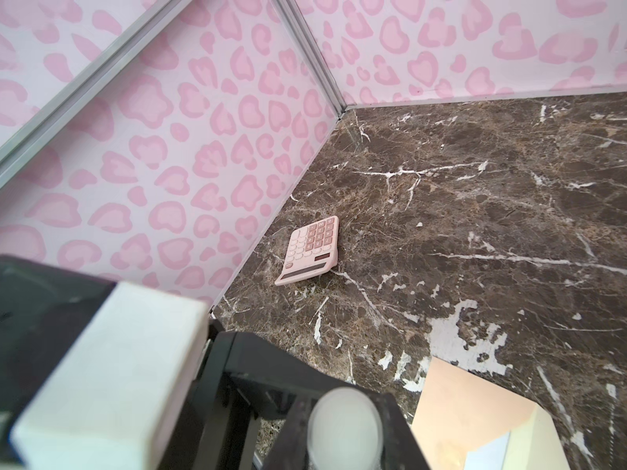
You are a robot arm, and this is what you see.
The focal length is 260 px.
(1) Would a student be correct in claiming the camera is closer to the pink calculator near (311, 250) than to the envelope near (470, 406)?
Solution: no
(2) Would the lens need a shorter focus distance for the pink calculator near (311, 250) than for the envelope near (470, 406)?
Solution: no
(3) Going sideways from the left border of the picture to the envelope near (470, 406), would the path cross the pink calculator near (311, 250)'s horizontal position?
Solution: yes
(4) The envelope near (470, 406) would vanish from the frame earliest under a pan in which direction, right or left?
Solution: left
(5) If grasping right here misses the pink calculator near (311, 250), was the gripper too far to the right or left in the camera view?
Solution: right
